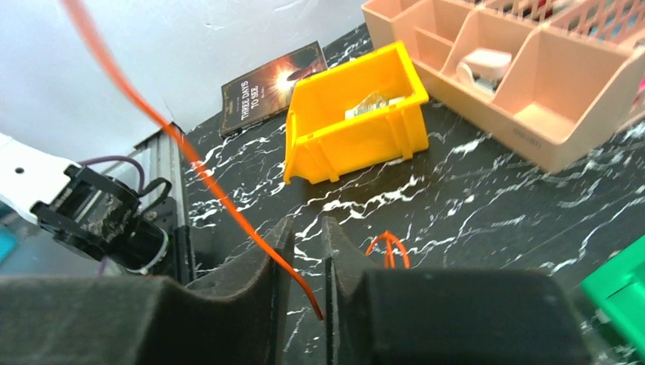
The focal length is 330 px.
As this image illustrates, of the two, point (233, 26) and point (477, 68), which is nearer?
point (477, 68)

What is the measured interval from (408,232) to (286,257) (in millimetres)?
234

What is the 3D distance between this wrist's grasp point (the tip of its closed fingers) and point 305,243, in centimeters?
21.9

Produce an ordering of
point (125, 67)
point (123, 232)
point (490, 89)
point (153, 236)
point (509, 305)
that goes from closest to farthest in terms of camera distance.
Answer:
point (509, 305) → point (490, 89) → point (123, 232) → point (153, 236) → point (125, 67)

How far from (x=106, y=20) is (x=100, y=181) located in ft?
1.087

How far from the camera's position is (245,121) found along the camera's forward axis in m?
0.556

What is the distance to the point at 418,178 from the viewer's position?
0.357 m

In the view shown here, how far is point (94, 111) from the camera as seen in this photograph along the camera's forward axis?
23.67 inches

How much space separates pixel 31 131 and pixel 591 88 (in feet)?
2.667

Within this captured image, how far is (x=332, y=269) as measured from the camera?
0.086 m

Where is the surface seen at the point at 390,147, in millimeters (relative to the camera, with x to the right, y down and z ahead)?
(75, -42, 368)

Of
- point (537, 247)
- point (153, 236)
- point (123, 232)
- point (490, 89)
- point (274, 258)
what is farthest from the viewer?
point (153, 236)

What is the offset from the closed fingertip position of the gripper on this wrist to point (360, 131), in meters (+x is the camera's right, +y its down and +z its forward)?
(0.047, -0.074, 0.194)

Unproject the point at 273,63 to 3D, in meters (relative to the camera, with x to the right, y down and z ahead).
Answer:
(-0.093, -0.231, 0.620)

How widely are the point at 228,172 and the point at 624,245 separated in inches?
17.87

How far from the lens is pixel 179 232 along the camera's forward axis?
0.457 meters

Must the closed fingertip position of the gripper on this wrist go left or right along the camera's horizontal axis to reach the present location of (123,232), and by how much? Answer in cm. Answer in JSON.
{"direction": "left", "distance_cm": 22.0}

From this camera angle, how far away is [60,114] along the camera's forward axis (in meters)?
0.584

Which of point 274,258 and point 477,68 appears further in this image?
point 477,68

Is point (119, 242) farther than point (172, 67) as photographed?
No

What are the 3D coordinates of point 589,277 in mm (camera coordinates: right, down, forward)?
(173, 59, 212)

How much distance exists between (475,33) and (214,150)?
1.362 feet

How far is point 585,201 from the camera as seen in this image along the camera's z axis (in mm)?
276

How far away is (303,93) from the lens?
431 mm

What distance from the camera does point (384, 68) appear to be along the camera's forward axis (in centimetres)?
40.3

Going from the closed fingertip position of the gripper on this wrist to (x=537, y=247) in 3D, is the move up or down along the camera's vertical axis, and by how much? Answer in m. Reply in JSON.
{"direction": "down", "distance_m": 0.033}

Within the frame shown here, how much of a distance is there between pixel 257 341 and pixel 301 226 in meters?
0.315
